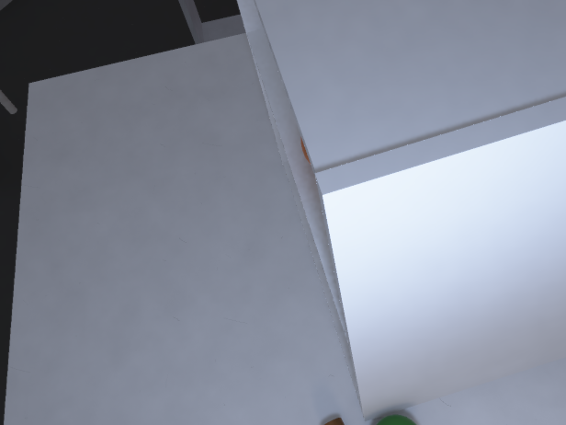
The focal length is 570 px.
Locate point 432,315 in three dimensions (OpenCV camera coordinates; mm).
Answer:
(98, 68, 373)

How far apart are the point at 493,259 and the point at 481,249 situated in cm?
2.3

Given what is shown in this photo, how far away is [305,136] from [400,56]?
0.180ft

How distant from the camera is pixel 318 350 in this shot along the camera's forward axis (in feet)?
2.282

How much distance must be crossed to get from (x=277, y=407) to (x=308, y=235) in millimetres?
222

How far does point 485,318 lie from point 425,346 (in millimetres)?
51

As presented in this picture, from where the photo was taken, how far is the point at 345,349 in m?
0.681

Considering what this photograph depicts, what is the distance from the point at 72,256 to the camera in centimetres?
81.6

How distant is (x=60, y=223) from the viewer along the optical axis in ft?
2.779

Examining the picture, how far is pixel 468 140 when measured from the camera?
0.211m

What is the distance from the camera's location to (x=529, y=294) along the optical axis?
391 mm

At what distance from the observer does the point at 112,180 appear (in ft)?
2.854

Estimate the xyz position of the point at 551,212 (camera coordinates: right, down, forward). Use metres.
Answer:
(0.134, 0.000, 0.279)

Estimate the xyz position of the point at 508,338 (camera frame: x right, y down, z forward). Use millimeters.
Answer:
(196, 110, 489)

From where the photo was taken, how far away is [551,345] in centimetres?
56.5

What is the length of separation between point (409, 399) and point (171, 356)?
29.9cm

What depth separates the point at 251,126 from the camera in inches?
34.63
